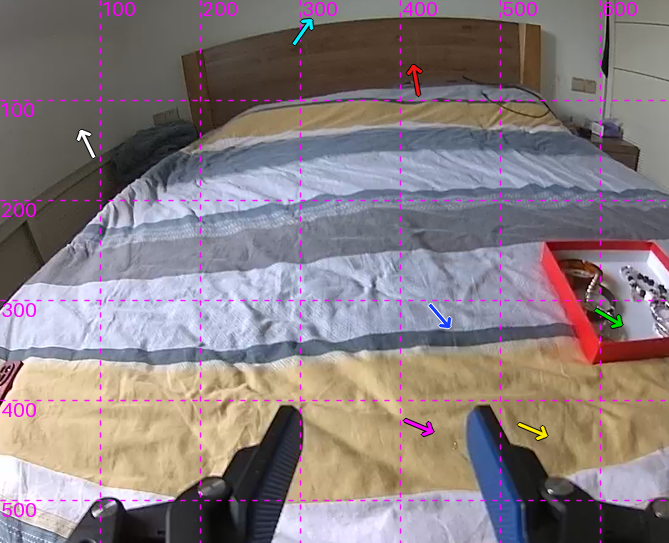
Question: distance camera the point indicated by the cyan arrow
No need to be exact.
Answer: 164 cm

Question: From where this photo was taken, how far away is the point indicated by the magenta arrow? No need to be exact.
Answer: 30 cm

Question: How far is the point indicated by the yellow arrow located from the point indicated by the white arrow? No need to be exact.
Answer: 212 cm

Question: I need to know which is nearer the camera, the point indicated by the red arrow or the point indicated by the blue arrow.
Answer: The point indicated by the blue arrow

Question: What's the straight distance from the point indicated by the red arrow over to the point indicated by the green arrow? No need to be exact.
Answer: 172 cm

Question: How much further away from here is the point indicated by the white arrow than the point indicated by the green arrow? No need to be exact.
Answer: 115 cm

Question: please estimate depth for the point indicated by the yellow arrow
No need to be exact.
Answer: 28 cm

